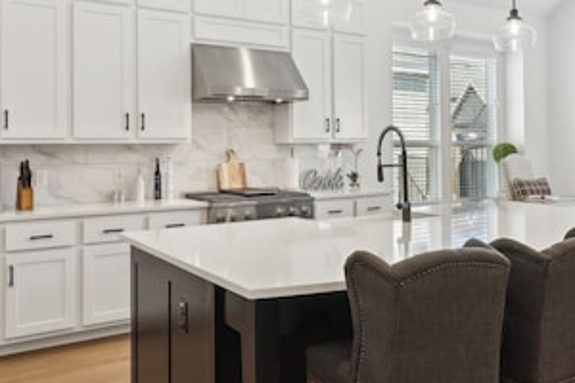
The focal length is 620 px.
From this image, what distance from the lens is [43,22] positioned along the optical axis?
418cm

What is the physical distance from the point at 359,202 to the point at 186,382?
3299mm

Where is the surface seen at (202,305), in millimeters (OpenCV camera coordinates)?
(-297, 399, 2239)

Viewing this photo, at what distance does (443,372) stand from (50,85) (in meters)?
3.42

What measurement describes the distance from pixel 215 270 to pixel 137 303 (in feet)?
3.49

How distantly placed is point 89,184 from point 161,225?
2.32 ft

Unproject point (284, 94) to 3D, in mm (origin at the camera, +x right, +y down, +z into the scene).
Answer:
(-17, -769, 4871)

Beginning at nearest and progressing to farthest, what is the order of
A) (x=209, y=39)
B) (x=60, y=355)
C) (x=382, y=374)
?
(x=382, y=374) < (x=60, y=355) < (x=209, y=39)

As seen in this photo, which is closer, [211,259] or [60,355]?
[211,259]

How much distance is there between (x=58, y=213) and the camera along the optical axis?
13.5ft

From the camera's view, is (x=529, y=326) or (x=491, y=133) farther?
(x=491, y=133)

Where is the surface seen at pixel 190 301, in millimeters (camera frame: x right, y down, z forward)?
(-353, 403, 2339)

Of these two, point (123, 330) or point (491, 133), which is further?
point (491, 133)

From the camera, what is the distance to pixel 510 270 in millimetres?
1941

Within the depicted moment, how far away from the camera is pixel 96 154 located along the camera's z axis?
4.74m

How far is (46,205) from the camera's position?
14.8ft

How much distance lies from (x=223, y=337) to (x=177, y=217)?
241cm

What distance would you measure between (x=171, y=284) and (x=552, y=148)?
6.51m

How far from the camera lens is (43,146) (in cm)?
451

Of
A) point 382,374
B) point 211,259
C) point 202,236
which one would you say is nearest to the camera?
point 382,374

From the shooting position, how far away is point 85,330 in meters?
4.24

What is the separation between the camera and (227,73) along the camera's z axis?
15.3ft

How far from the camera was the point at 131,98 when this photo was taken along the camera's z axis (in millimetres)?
4519
